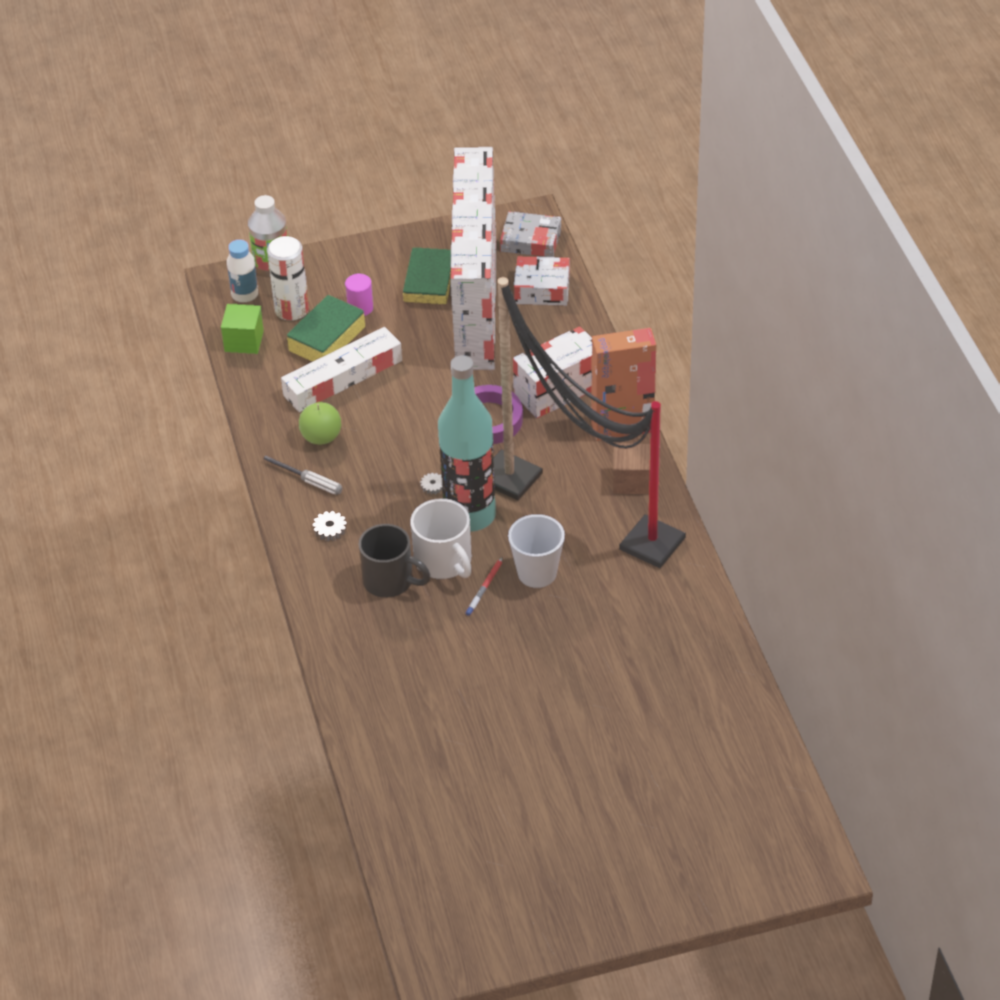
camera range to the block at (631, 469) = 3.7 meters.
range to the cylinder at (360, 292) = 3.9 meters.
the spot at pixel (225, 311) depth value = 3.9 meters.
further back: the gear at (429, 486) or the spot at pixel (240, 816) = The spot at pixel (240, 816).
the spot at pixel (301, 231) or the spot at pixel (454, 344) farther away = The spot at pixel (301, 231).
